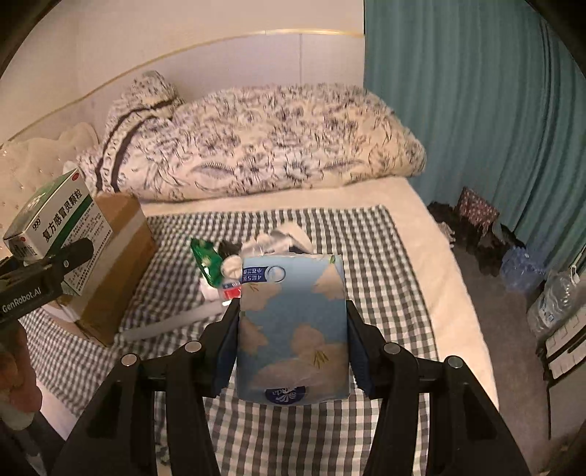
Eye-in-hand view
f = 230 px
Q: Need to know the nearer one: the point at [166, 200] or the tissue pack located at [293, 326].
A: tissue pack located at [293, 326]
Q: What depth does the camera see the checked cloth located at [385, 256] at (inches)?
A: 15.8
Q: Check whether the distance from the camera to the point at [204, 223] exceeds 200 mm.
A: Yes
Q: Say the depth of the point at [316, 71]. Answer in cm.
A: 91.6
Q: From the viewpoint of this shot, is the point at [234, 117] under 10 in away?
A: No
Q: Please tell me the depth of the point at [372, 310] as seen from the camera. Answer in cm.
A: 32.6
